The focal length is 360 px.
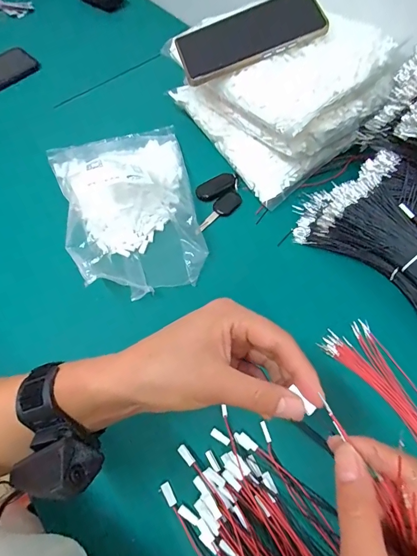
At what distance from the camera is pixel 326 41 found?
413 mm

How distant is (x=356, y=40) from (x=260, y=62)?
0.11 m

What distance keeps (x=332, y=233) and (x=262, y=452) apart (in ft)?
0.83

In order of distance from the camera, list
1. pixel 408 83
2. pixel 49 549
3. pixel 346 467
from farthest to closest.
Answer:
pixel 408 83, pixel 49 549, pixel 346 467

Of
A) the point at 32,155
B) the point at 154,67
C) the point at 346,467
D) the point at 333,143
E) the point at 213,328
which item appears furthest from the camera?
the point at 32,155

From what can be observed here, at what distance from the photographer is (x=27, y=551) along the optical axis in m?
0.23

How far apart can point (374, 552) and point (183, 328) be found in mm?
146

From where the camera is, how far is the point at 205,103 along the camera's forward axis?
52.0 cm

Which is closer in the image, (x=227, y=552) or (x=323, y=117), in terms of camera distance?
(x=227, y=552)

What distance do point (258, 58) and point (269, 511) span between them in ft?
1.55

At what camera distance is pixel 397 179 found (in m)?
0.41

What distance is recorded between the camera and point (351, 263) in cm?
44.7

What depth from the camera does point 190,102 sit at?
524mm

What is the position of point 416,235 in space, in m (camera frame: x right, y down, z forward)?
(0.222, -0.045, 0.383)

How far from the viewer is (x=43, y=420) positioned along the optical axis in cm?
24.7

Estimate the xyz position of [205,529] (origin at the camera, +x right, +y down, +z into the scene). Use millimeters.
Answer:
(-3, 218, 311)

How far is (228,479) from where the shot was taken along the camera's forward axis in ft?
1.08

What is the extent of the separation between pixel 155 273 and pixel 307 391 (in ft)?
0.95

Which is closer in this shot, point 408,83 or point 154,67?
point 408,83

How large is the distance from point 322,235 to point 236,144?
0.567 feet

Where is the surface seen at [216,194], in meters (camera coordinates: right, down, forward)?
(0.011, -0.116, 0.495)

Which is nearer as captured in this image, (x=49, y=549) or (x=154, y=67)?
(x=49, y=549)

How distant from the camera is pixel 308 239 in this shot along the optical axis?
44.7cm
